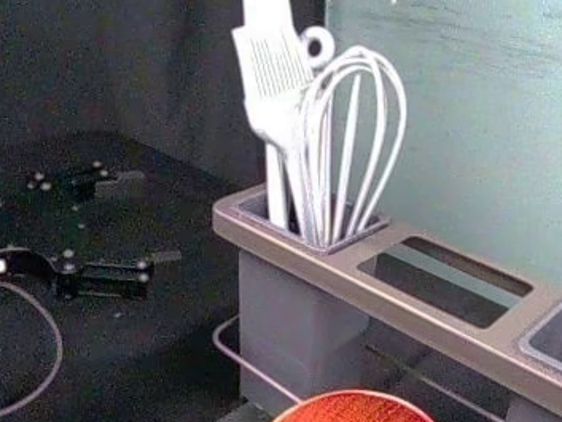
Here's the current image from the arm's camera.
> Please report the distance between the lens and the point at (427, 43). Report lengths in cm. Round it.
Approximately 83 centimetres
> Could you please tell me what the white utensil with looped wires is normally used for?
Whipping or mixing ingredients
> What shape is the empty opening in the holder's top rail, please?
Rectangular with rounded corners
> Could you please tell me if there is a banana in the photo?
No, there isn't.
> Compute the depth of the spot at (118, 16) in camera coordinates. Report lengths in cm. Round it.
Approximately 78 centimetres
